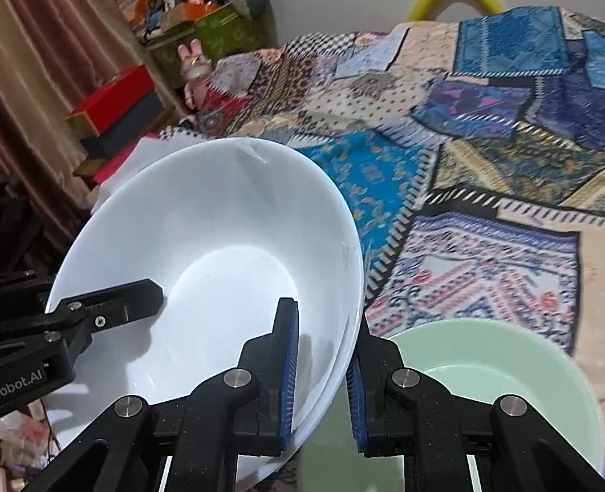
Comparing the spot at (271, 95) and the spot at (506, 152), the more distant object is the spot at (271, 95).
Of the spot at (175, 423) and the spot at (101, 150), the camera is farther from the spot at (101, 150).
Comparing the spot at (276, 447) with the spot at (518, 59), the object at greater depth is the spot at (518, 59).
